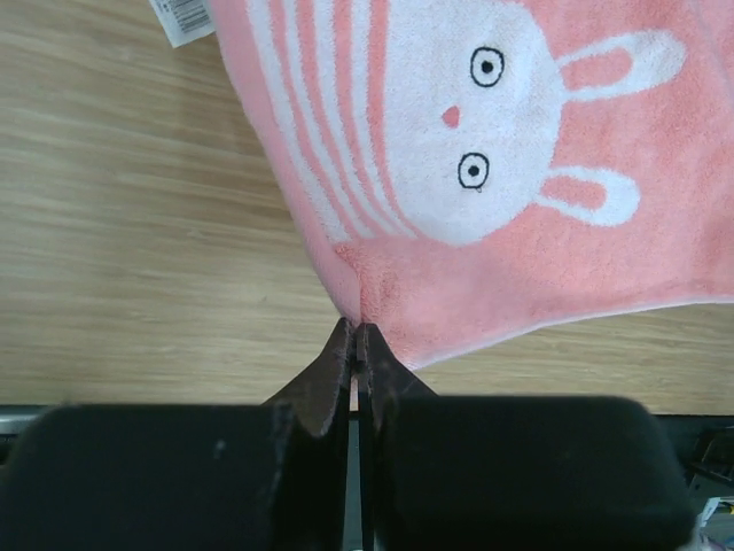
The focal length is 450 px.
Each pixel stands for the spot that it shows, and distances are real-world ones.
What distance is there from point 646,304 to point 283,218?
24.8 centimetres

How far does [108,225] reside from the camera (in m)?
0.205

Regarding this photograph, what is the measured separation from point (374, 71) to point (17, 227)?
0.569ft

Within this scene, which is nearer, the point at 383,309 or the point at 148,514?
the point at 148,514

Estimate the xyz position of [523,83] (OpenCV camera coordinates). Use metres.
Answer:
(0.082, -0.103, 0.236)

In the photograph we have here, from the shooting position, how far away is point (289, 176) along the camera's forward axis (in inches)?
8.27

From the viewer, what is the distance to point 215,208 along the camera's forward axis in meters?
0.217

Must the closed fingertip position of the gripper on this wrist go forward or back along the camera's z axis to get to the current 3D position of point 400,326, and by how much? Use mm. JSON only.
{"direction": "forward", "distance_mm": 68}

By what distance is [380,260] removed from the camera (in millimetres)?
221

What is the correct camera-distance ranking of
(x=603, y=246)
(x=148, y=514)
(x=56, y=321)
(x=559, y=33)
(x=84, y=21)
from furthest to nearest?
(x=603, y=246) > (x=559, y=33) > (x=56, y=321) > (x=84, y=21) > (x=148, y=514)

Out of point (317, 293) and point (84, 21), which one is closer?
point (84, 21)

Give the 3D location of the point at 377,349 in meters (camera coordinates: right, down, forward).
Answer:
(0.003, 0.018, 0.116)

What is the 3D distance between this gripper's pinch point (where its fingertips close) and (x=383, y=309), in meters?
0.064

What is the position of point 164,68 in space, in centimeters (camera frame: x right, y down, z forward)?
(-8.8, -9.0, 19.2)

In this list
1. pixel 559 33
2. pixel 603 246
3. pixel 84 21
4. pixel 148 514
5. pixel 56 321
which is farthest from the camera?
pixel 603 246

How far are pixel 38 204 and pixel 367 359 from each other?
0.574 feet

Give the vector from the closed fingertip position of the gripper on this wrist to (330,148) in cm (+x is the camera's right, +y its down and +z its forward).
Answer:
(-1.4, -7.9, 6.3)

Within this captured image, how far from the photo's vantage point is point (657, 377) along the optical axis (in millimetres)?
359

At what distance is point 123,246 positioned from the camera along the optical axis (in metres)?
0.209

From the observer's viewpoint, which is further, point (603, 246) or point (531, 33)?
point (603, 246)

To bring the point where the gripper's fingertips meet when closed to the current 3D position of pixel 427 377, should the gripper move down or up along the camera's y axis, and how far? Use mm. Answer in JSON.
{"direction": "down", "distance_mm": 45}

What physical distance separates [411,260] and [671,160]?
18.9cm

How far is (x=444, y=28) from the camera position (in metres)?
0.214

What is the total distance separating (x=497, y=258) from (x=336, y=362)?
174 millimetres

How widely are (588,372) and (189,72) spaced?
12.63 inches

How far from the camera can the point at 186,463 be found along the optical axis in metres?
0.031

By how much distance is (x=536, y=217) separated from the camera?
0.856ft
